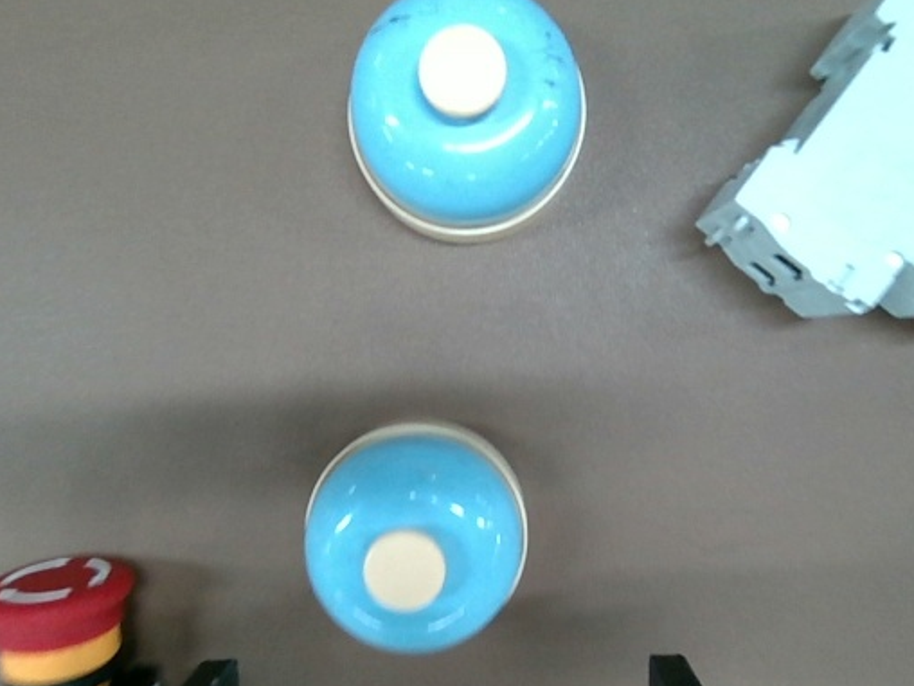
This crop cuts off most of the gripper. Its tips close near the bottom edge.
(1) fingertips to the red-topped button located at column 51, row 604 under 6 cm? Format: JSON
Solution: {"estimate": false}
